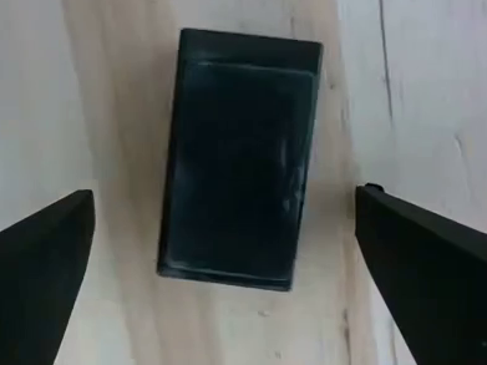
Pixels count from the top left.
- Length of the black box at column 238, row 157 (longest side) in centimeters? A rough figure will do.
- 6 cm
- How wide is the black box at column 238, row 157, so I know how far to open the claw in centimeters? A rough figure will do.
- 3 cm
